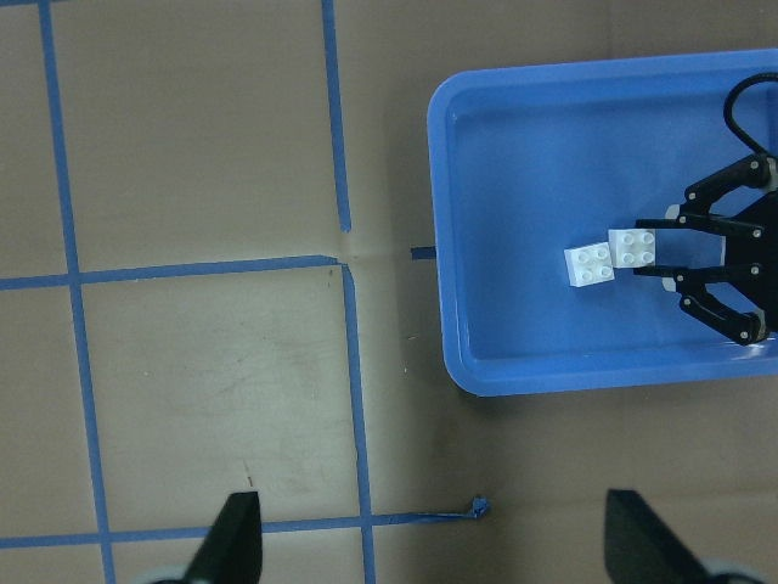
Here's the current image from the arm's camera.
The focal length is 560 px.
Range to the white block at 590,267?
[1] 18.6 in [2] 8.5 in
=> 1
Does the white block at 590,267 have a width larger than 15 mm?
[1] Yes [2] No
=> 1
